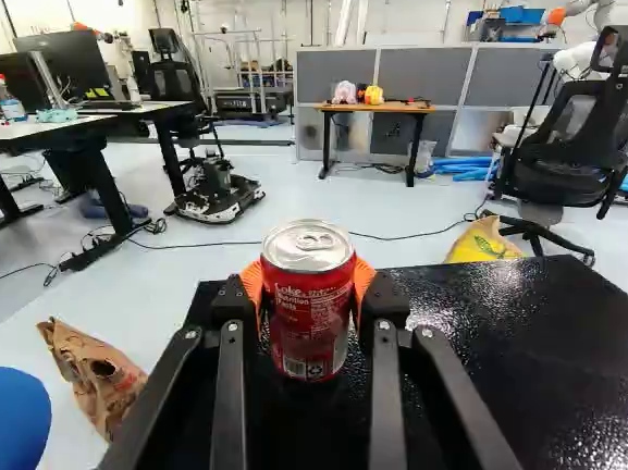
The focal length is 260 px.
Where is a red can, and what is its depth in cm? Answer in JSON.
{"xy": [309, 258], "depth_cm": 14.7}
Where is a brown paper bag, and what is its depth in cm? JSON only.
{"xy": [108, 382], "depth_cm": 69.7}
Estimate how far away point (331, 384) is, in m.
0.20
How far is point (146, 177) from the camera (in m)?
2.79
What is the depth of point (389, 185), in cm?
257.9
